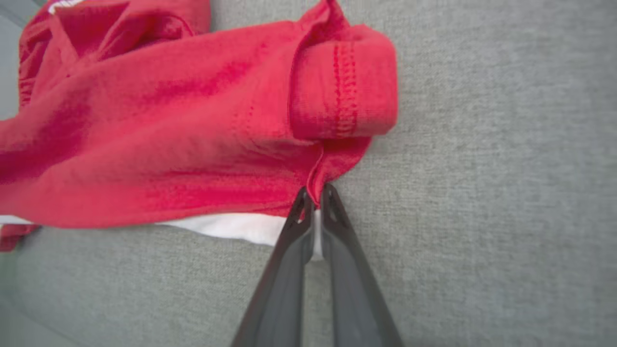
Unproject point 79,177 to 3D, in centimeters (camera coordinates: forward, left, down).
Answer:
(11.8, 11.7, 0.2)

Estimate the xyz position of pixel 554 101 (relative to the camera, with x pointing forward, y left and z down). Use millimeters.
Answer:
(80, -88, -25)

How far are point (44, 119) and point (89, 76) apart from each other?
0.127 ft

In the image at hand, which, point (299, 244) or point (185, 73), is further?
point (185, 73)

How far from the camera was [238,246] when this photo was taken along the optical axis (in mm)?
105

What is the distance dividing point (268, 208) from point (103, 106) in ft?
0.34

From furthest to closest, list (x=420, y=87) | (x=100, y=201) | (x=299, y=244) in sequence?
1. (x=100, y=201)
2. (x=420, y=87)
3. (x=299, y=244)

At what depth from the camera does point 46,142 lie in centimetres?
12.9

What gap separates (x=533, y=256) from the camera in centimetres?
7.3

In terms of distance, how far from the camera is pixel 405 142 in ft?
0.30

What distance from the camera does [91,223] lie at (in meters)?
0.12

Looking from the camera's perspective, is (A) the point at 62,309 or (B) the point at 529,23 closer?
(B) the point at 529,23

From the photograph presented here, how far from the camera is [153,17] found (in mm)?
119

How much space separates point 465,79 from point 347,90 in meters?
0.05

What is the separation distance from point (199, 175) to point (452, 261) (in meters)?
0.11

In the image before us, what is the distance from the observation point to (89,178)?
0.12 meters

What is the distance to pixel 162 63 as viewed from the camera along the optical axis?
0.11 metres

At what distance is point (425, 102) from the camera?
93mm

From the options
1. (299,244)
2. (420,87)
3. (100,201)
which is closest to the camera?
(299,244)

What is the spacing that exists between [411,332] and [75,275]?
18.4cm

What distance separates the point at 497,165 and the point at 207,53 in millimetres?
126

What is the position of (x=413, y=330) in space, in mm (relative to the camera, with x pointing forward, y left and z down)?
(81, -37, 55)
